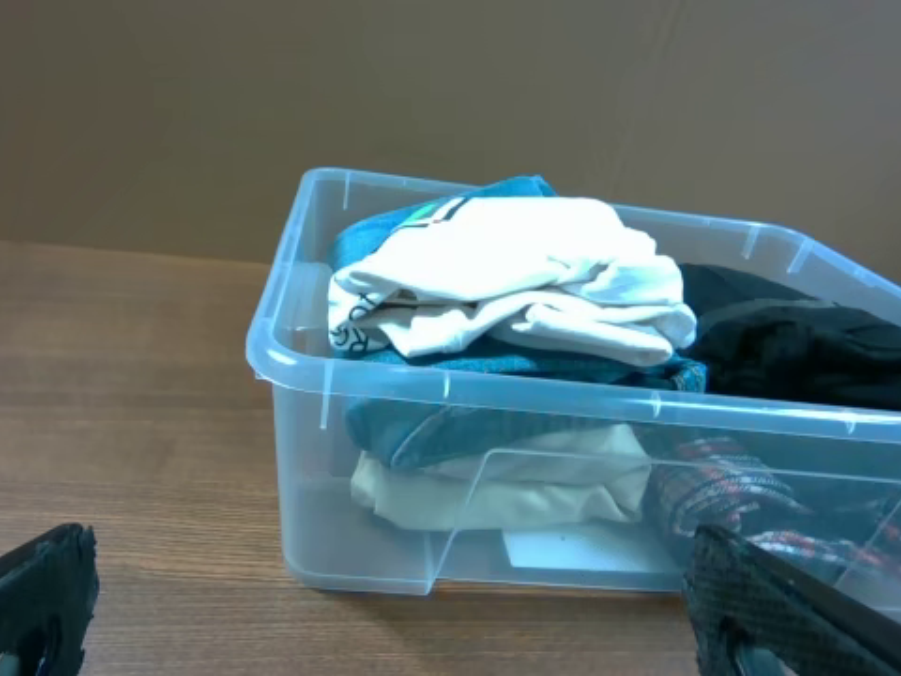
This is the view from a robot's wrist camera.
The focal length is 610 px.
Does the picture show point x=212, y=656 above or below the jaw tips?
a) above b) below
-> b) below
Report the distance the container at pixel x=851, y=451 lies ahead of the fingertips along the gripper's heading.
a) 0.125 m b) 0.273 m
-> a) 0.125 m
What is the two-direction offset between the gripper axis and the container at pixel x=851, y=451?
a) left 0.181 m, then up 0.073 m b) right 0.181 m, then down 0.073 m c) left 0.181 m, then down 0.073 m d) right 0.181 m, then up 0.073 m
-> b) right 0.181 m, then down 0.073 m
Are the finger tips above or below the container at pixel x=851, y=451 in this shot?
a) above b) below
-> b) below
